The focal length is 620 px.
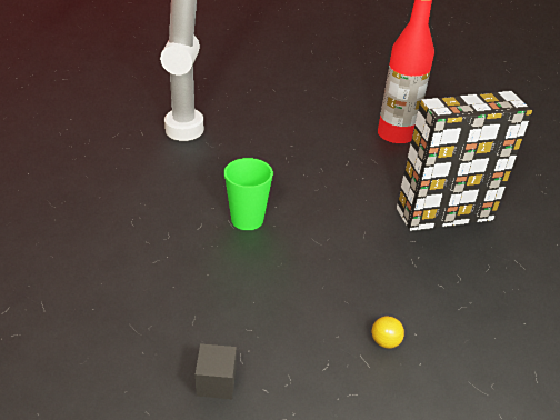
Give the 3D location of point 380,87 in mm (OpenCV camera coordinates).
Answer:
(228, -280, 1426)

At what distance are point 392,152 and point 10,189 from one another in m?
0.72

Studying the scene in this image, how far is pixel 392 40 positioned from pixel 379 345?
3.243ft

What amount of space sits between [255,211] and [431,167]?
284 mm

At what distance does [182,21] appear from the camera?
3.527 ft

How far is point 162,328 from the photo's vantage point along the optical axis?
874mm

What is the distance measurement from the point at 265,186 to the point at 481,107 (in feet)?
1.13

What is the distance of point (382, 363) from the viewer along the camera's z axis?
2.799 feet

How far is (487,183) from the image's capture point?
40.53 inches

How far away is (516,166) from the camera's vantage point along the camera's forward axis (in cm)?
121.6

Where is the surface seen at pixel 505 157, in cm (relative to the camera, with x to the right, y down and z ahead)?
(35.1, -8.3, 100.0)

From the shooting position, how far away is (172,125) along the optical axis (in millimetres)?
1207

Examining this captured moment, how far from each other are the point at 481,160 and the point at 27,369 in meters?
0.73

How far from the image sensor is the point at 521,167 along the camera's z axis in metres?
1.21

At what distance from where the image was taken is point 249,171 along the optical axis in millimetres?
1033

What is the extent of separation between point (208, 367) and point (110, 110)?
71.9cm

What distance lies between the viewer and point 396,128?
1.24 m

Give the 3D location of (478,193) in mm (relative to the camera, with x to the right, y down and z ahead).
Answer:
(322, -27, 1040)
